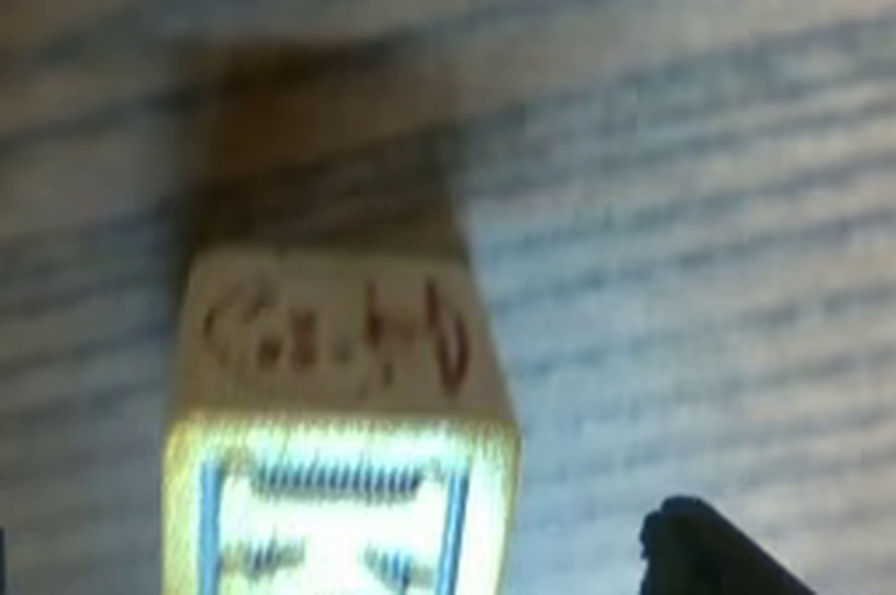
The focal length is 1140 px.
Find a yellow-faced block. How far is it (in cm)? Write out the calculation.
Location: (344, 432)
Edges: (165, 467), (515, 478)
Apparent span = sqrt((515 - 165)^2 + (478 - 467)^2) = 350 px
Physical span ≈ 2.9 cm
Distance from the camera = focal length * physical span / apparent span = 1140 * 2.9 / 350 = 9.4 cm
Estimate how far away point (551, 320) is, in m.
0.123
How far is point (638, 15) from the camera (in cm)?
11.0
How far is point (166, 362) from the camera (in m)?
0.125
